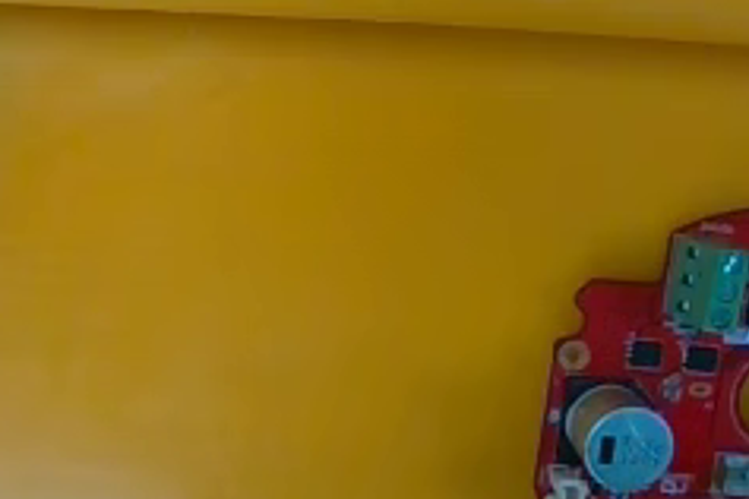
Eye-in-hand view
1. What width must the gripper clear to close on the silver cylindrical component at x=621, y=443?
approx. 0.021 m
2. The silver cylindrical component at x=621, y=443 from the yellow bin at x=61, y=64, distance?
approx. 0.123 m
